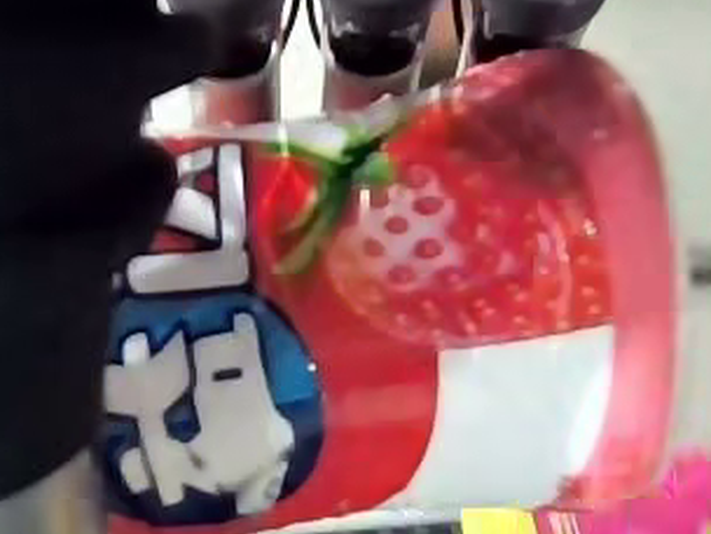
the surface at (585, 76) depth from viewpoint = 10 centimeters
depth offset the surface at (511, 85) relative to the surface at (29, 350) = 5 centimeters
straight-line distance the surface at (585, 76) to the surface at (511, 85) = 1 centimeter
the surface at (398, 291) range from camera = 9 centimeters
the surface at (373, 307) observed depth = 9 centimeters
